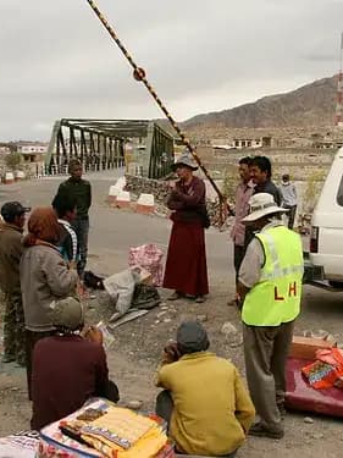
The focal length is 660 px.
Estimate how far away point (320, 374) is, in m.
5.418
